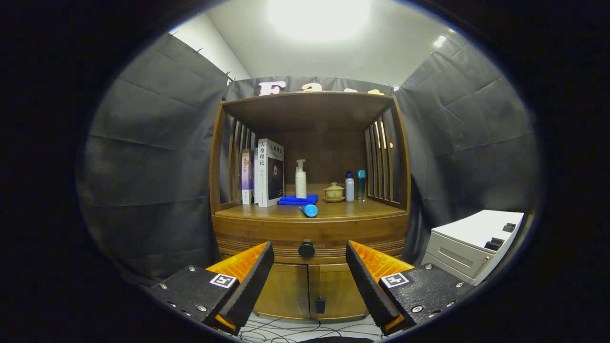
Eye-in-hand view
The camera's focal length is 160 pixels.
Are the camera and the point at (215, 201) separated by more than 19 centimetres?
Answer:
Yes
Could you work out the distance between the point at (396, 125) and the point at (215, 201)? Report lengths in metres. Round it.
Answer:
0.58
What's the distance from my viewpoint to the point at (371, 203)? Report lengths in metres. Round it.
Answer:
0.54
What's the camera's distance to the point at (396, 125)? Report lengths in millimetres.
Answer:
379
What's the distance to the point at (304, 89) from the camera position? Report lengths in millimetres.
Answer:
1380
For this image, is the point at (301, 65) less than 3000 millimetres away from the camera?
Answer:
Yes
